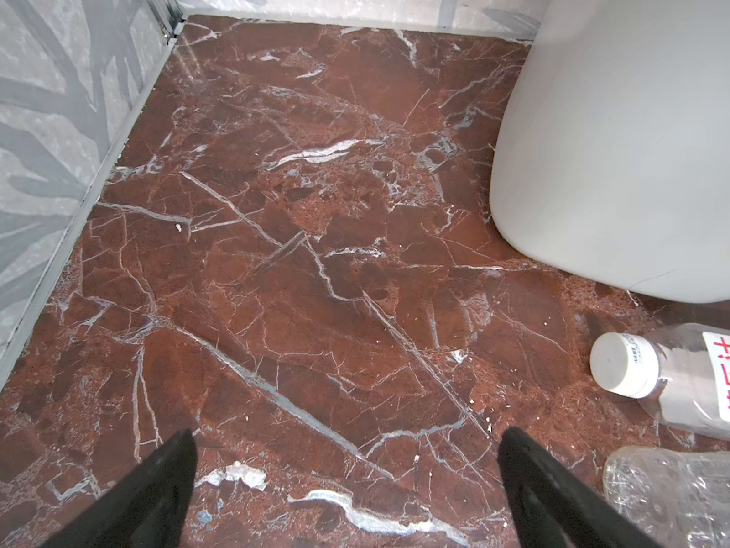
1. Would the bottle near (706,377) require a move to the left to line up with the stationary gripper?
Yes
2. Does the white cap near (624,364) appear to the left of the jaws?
No
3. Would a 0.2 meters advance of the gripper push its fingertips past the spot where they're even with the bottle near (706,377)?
Yes
